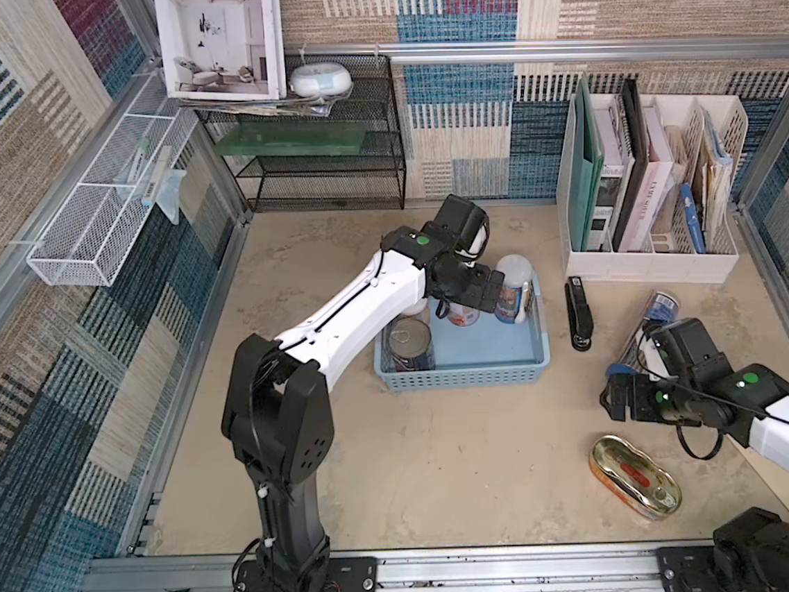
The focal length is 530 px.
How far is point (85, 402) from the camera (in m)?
0.77
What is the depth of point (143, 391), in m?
0.90
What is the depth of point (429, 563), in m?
0.79
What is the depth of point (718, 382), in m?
0.59
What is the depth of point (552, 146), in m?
1.16
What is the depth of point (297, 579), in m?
0.63
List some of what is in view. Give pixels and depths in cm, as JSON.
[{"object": "green tray on shelf", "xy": [304, 137], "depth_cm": 107.3}, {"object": "green folder", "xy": [586, 157], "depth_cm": 86.4}, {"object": "white round device", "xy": [329, 78], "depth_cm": 88.3}, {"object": "black wire mesh shelf", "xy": [372, 179], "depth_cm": 121.4}]
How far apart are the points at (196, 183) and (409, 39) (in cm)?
53.4
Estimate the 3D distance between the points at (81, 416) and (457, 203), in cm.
63.1
